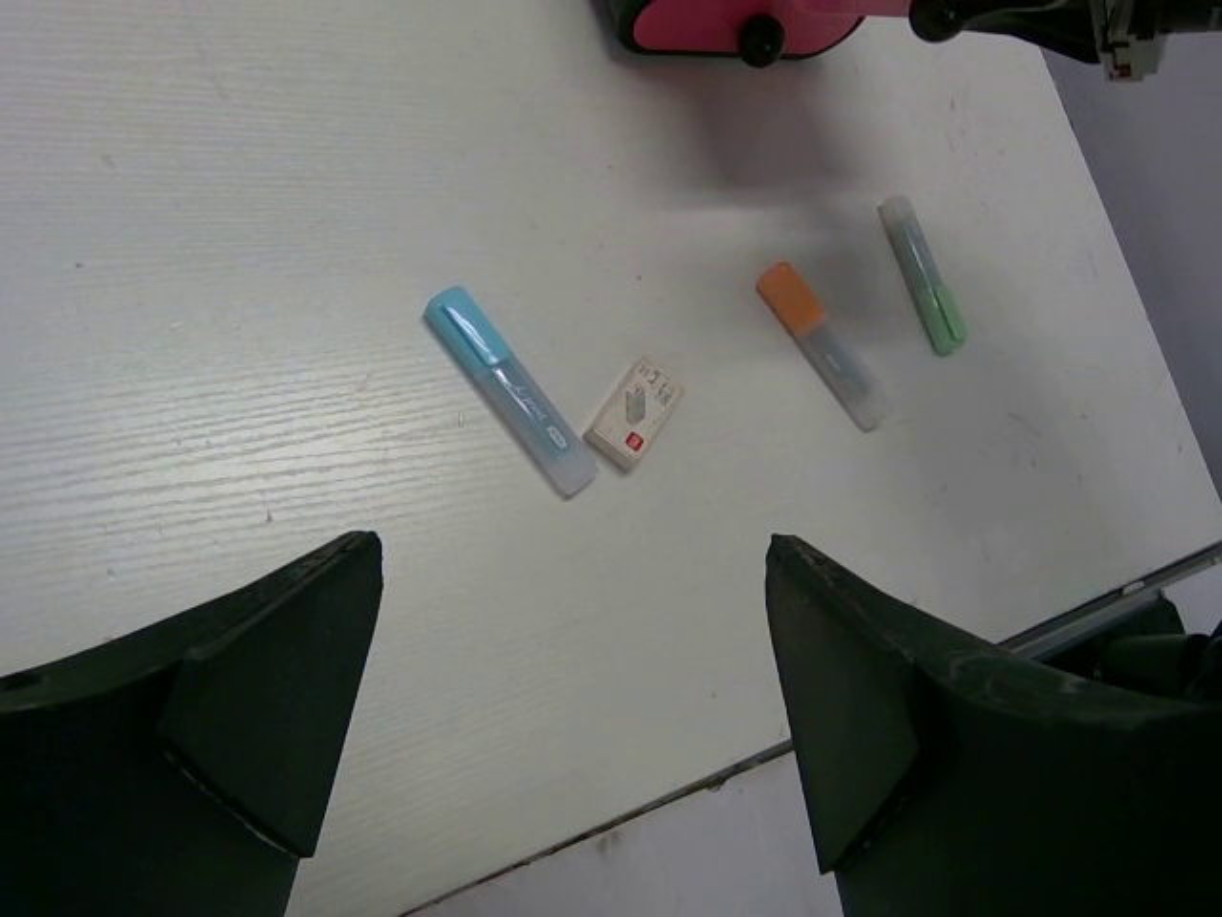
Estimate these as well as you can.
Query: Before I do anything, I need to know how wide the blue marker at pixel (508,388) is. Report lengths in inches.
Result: Maybe 1.0 in.
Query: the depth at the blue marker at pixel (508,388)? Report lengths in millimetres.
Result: 368 mm.
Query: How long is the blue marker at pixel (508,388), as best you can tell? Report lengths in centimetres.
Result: around 11.9 cm
